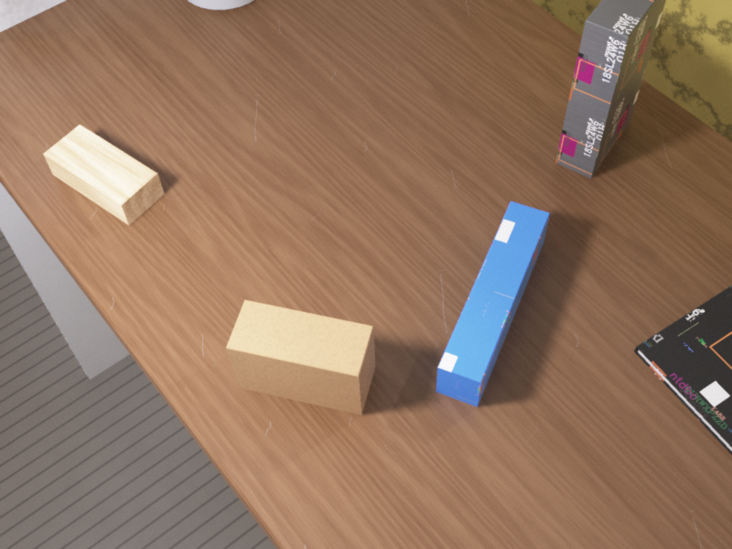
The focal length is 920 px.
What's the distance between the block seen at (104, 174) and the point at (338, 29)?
12.8 inches
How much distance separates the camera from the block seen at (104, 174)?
35.0 inches
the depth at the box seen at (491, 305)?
30.7 inches
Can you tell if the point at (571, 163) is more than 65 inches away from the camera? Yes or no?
no
